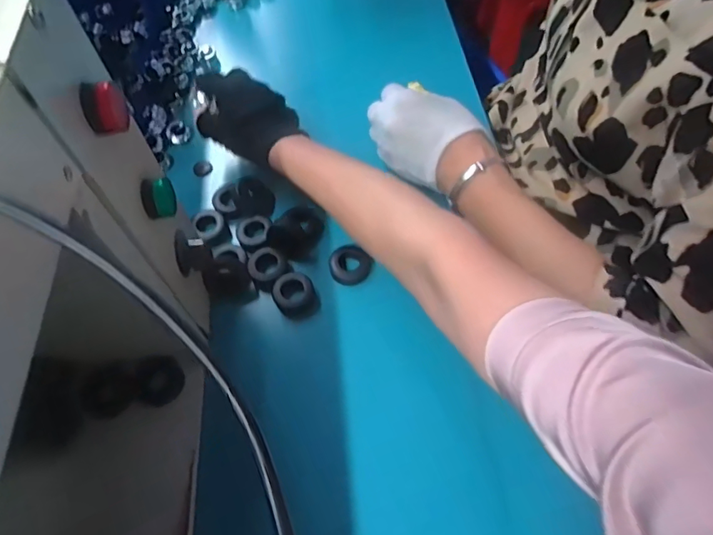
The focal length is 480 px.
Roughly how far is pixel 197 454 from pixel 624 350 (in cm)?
31.3

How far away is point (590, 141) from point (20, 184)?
432 millimetres

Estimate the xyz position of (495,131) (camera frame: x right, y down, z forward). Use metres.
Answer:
(0.176, -0.172, 0.612)

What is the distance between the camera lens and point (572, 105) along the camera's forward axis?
1.475 feet

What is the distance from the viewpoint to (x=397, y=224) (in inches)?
13.12

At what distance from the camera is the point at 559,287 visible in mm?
373

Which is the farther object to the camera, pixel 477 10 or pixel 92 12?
pixel 477 10

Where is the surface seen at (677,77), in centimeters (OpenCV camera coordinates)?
(23.6, -14.0, 35.5)

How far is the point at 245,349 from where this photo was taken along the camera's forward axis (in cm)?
42.9

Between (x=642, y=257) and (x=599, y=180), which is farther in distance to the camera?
(x=599, y=180)

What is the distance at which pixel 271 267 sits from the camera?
18.16 inches

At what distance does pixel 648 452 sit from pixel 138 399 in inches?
14.07

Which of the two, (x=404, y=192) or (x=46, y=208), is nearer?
(x=46, y=208)

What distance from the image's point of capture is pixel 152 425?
1.267 feet

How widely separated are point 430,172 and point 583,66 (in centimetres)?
16.8

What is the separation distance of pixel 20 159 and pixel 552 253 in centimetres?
34.9

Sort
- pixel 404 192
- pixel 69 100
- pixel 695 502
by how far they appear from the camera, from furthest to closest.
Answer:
1. pixel 404 192
2. pixel 69 100
3. pixel 695 502

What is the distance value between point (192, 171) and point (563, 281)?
40.5 centimetres

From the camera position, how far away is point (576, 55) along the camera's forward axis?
45.1 cm

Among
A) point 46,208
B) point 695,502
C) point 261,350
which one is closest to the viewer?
point 695,502

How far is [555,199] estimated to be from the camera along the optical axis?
20.76 inches

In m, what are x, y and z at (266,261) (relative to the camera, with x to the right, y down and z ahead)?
(-0.087, -0.006, 0.462)

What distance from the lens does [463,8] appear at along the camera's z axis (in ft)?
5.59
